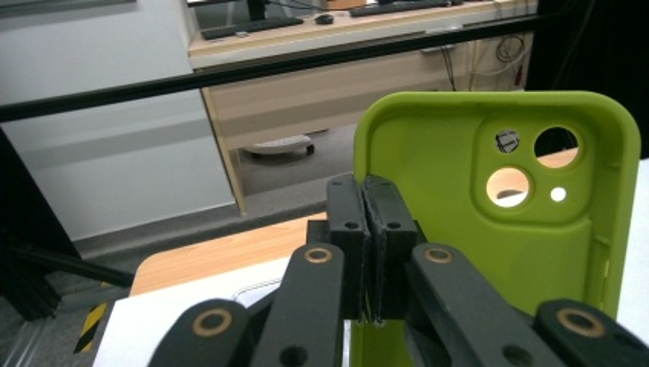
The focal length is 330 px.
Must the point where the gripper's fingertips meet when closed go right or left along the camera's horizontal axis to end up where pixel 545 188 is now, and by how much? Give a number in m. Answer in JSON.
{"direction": "right", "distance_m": 0.062}

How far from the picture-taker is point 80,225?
1396mm

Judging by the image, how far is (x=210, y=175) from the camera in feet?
4.729

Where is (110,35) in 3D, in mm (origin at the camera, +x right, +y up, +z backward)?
(-715, 490, -1098)

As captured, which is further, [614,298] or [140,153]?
[140,153]

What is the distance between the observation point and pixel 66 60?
3.602 feet

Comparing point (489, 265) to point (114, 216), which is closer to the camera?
point (489, 265)

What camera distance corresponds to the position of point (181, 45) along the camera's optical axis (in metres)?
1.164

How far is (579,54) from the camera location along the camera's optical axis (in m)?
1.222

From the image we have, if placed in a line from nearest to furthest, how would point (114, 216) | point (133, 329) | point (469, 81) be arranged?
point (133, 329)
point (114, 216)
point (469, 81)

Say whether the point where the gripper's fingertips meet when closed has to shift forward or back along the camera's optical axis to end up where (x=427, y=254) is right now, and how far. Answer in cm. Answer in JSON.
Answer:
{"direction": "back", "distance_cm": 4.2}

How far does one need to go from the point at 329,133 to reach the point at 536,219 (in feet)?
7.028

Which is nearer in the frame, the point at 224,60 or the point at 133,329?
the point at 133,329

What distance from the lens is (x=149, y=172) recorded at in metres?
1.359

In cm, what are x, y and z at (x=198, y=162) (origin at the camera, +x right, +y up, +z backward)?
(-53.4, 8.2, -139.7)

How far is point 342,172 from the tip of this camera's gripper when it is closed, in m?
1.697

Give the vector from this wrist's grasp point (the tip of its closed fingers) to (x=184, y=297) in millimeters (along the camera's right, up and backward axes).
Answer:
(-169, -124, -261)

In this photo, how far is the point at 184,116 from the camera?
128.8cm

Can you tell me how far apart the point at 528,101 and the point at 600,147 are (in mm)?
27

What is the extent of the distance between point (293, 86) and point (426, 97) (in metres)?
1.340

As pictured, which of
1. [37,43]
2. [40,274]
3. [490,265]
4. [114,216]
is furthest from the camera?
[114,216]

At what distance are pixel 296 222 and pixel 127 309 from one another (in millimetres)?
236

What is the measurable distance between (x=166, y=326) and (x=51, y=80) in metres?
1.189

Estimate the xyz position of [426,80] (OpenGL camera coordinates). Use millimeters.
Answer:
(464, 466, -1508)

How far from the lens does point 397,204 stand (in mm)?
88

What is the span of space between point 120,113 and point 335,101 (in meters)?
0.850

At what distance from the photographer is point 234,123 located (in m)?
1.396
